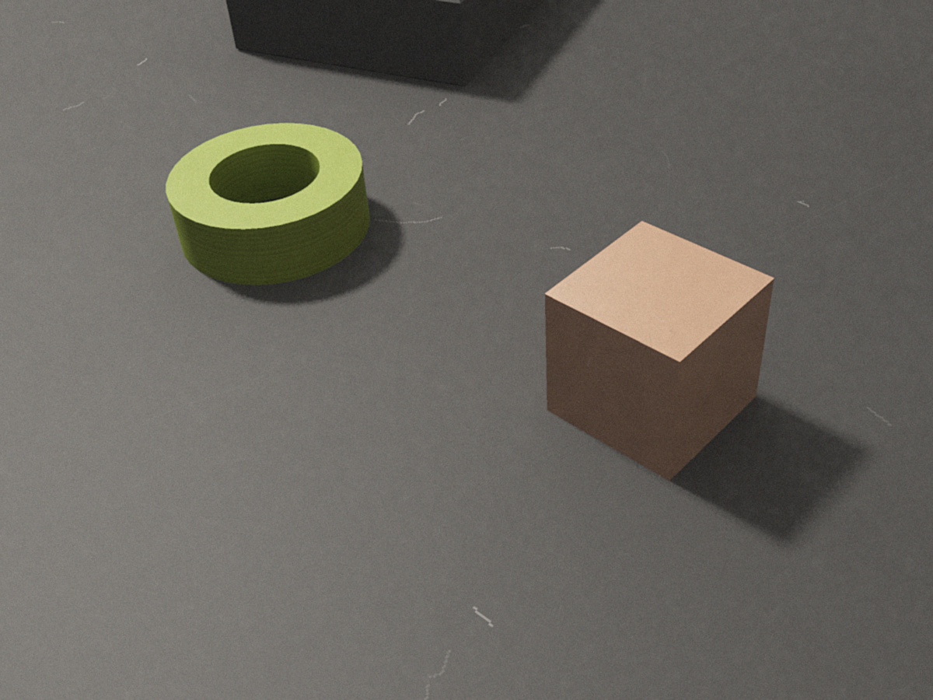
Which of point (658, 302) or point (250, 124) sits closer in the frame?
point (658, 302)

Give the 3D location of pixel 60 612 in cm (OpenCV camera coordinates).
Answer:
(-8.4, 5.4, 22.9)

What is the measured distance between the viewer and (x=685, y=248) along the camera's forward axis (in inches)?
9.91

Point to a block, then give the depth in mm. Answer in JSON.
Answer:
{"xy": [655, 346], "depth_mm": 227}

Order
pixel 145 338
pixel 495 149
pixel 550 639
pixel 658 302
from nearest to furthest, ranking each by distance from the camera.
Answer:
pixel 550 639, pixel 658 302, pixel 145 338, pixel 495 149

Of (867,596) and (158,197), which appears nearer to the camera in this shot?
(867,596)

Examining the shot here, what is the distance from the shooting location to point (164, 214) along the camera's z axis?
0.340 metres

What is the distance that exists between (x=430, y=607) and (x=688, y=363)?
0.072 metres

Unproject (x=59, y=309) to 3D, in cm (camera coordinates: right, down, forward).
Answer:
(-11.3, -1.1, 30.7)

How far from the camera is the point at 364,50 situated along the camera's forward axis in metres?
0.398

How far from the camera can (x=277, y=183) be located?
0.340 m

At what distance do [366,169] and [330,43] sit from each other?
7.5cm

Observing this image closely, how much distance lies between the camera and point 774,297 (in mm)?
292

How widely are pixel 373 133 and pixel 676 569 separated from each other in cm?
19.8

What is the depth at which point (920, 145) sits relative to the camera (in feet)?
1.128

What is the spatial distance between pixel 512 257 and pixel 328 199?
0.176 feet

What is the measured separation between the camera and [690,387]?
233 mm

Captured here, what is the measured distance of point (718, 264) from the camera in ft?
0.808
